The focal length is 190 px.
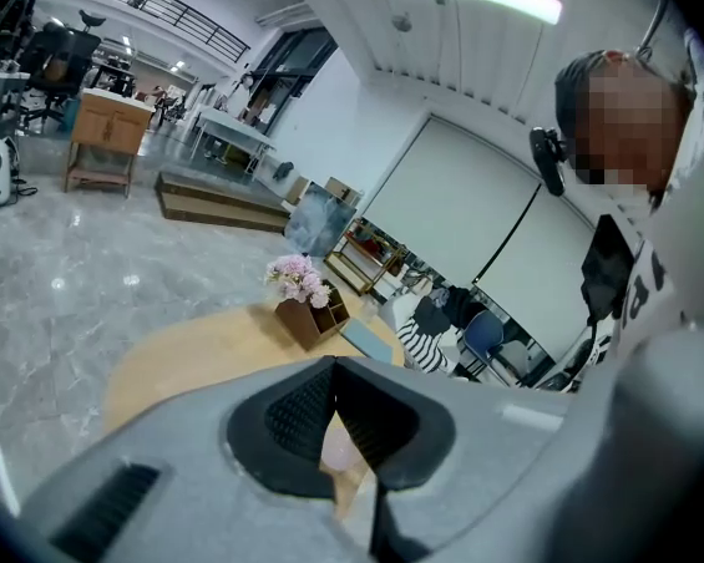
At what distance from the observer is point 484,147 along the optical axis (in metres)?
1.89

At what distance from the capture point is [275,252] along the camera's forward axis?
1.85m

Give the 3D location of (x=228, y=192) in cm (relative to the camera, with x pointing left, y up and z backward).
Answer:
(144.3, 103.3, -177.8)

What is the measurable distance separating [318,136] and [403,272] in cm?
255.7

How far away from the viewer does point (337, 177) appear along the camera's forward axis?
8.219 ft

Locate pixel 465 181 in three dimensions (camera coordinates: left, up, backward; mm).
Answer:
(-1506, 1265, -2067)

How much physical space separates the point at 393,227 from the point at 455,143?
1.48m

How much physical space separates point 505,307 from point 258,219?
326.3 cm

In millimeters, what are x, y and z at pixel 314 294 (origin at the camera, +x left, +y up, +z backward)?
(90, -32, -449)

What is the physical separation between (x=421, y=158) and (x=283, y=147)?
2.43 meters

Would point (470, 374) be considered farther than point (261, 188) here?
No

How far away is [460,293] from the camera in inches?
87.76

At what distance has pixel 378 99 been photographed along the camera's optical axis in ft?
6.82

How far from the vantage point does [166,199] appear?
107.9 cm

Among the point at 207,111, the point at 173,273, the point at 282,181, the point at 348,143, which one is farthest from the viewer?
the point at 282,181

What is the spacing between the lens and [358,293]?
7.450 ft

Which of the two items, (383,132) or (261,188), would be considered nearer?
(383,132)

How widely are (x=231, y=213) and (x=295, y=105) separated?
286.8 cm

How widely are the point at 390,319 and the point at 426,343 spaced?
0.42 meters

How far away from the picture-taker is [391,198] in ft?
8.01

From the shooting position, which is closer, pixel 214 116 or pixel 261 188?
pixel 214 116

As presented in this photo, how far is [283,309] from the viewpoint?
53.2 centimetres

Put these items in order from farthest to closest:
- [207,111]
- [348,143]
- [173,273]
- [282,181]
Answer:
[282,181] > [348,143] > [207,111] > [173,273]
